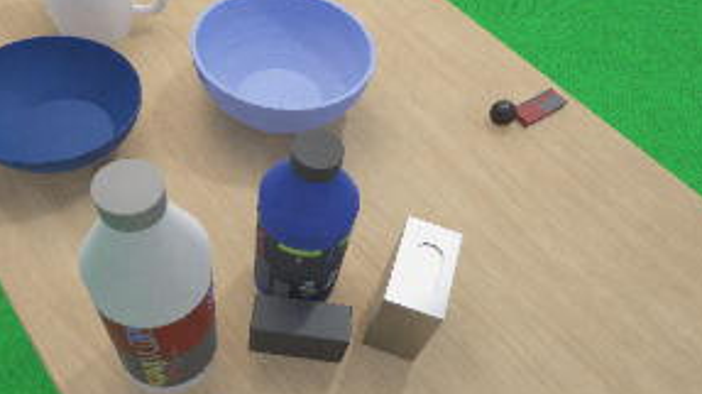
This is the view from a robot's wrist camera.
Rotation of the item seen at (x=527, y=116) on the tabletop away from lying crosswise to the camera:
39 deg
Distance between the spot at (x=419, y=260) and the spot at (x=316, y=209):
8.7 cm
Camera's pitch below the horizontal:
51 deg
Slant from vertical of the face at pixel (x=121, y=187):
90 deg
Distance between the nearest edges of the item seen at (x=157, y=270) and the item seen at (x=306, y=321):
2.1 cm
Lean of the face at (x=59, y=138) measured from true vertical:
90 deg
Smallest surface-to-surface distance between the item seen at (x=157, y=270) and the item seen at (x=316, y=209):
4.3 cm
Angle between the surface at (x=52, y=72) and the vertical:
38 deg
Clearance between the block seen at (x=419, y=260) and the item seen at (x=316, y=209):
3.2 cm
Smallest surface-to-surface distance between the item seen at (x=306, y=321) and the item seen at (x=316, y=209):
0.9 cm
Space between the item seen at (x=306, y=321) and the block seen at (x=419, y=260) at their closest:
1.4 cm
